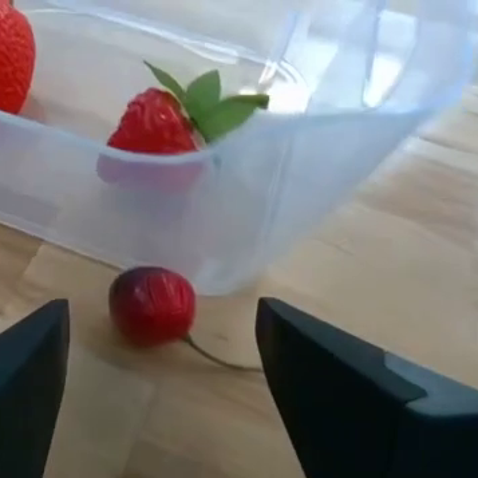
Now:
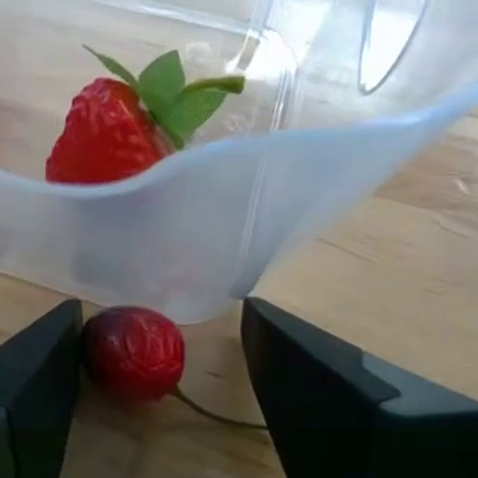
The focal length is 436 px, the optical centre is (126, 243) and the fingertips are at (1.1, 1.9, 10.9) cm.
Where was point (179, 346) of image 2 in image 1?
[192, 300]
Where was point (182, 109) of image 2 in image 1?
[218, 117]
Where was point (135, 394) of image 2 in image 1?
[152, 336]
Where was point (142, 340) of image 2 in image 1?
[162, 290]
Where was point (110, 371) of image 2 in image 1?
[131, 316]
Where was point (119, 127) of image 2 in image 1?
[167, 127]
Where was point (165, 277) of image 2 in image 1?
[191, 253]
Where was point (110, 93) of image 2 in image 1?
[160, 99]
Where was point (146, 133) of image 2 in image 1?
[187, 134]
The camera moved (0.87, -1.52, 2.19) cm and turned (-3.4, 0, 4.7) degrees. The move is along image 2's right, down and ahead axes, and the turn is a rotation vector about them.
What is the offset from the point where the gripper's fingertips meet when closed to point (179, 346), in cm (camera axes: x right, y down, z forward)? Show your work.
Same point in image 1: (192, 300)
Lens distortion: small
Without the rotation = (192, 300) rotated by (3.4, 0, -4.7) degrees = (195, 268)
Parallax in y = 268 - 346 = -78 px
Pixels from centre = 268 - 243 = 25 px
Depth = (focal length * move down - pixels from centre * move ahead) / parallax = (436 * (-1.52) - 25 * 2.19) / (-78) = (-662.72 - 54.75) / (-78) = -717.47 / (-78) = 9.2 cm
Right of the camera = (x - centre x) * depth / focal length = (179 - 126) * 9.2 / 436 = 1.1 cm
Down from the camera = (y - centre y) * depth / focal length = (346 - 243) * 9.2 / 436 = 2.2 cm
From the fingertips = (right, down, depth) - fingertips = (1.1, 2.2, 9.2) - (1.1, 1.9, 10.9) = (0.0, 0.3, -1.7) cm
Is that point where the fingertips would close? yes
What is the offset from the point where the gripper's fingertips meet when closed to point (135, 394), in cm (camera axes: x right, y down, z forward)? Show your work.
Same point in image 1: (152, 336)
Lens distortion: small
Without the rotation = (152, 336) rotated by (3.4, 0, -4.7) degrees = (158, 307)
Parallax in y = 307 - 394 = -87 px
Pixels from centre = 307 - 243 = 64 px
Depth = (focal length * move down - pixels from centre * move ahead) / parallax = (436 * (-1.52) - 64 * 2.19) / (-87) = (-662.72 - 140.16) / (-87) = -802.88 / (-87) = 9.2 cm
Right of the camera = (x - centre x) * depth / focal length = (135 - 126) * 9.2 / 436 = 0.2 cm
Down from the camera = (y - centre y) * depth / focal length = (394 - 243) * 9.2 / 436 = 3.2 cm
From the fingertips = (right, down, depth) - fingertips = (0.2, 3.2, 9.2) - (1.1, 1.9, 10.9) = (-0.9, 1.3, -1.7) cm
Is that point where the fingertips would close? yes
